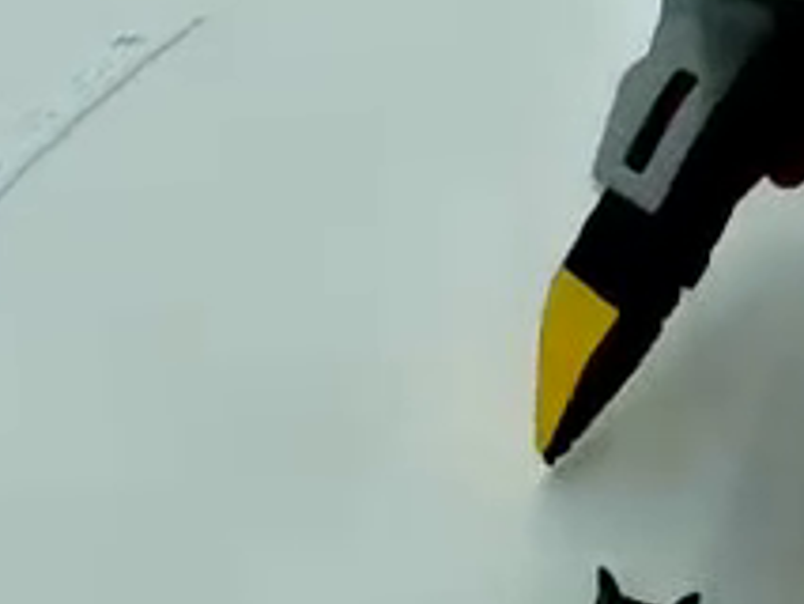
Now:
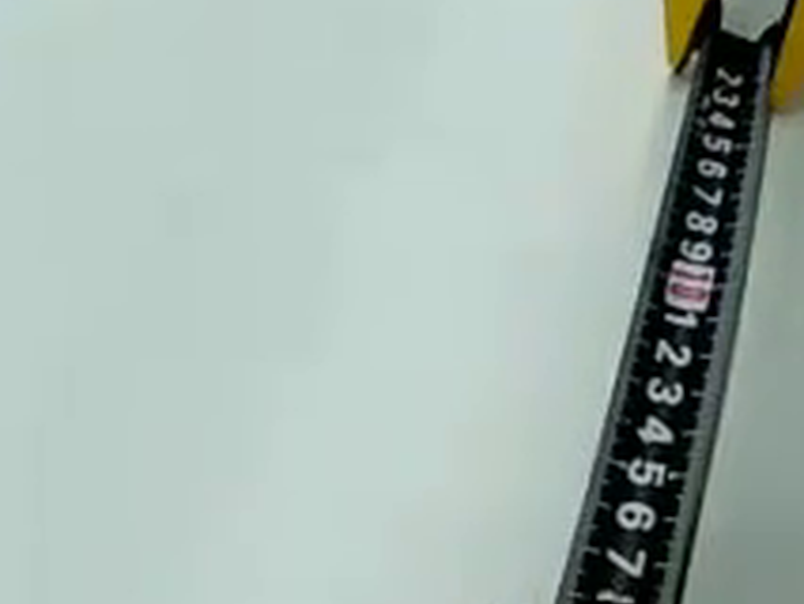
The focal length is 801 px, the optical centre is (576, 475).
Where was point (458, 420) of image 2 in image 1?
[498, 521]
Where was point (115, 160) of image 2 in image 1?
[206, 274]
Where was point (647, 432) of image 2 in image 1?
moved
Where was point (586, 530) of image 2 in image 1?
out of view
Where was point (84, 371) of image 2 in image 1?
[169, 455]
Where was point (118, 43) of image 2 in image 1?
[212, 169]
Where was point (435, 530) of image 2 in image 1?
out of view
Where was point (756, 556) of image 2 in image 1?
out of view
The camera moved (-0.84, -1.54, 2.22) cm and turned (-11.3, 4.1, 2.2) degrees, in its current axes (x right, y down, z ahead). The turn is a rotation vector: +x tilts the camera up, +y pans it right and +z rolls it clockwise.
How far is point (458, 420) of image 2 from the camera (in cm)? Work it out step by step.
Same point in image 1: (498, 521)
Lens distortion: small
Without the rotation = (498, 521) rotated by (11.3, -4.1, -2.2) degrees = (437, 366)
Parallax in y = 366 − 420 = -54 px
Pixels from centre = 366 − 475 = -109 px
Depth = (focal length × move down − pixels from centre × move ahead) / parallax = (801 × (-1.54) − (-109) × 2.22) / (-54) = (-1233.54 − (-241.98)) / (-54) = -991.56 / (-54) = 18.4 cm
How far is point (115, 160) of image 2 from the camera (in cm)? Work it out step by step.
Same point in image 1: (206, 274)
Lens distortion: too large to triangulate
Depth by eye ≈ 20.8 cm
